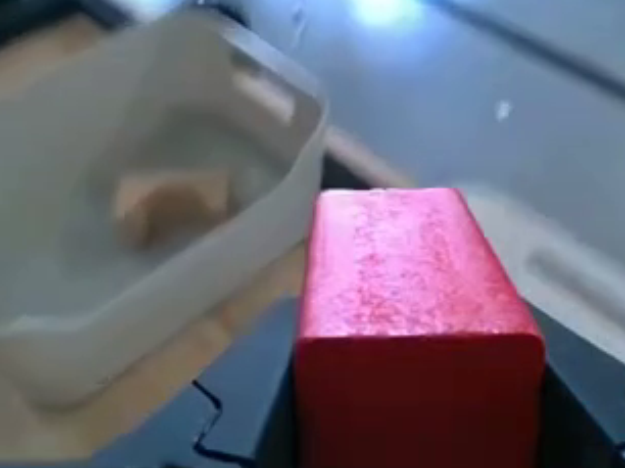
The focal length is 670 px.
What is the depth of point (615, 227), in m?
1.557
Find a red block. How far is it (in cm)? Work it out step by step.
Position in the image: (417, 354)
Edges: (295, 362), (544, 362)
Apparent size = 544 - 295 = 249 px
True size: about 3.0 cm
Distance = focal length * true size / apparent size = 670 * 3.0 / 249 = 8.1 cm
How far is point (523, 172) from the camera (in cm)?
168.8
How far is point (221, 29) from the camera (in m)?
0.378
